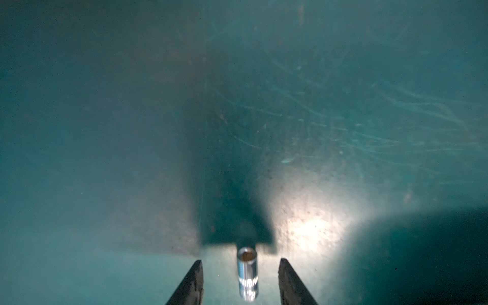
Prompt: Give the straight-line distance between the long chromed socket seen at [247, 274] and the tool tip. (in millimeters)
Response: 11

